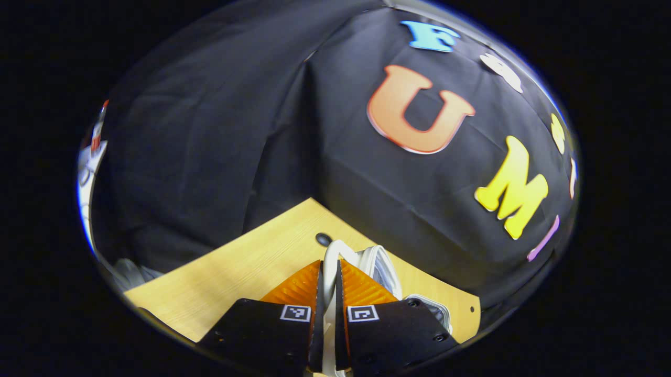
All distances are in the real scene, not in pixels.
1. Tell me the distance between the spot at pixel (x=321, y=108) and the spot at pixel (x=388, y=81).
Around 22.9cm.
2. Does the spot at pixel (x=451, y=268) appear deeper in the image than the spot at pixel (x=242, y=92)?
Yes.
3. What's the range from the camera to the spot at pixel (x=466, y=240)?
Around 39.6cm.
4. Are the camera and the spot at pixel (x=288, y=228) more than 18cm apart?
Yes.
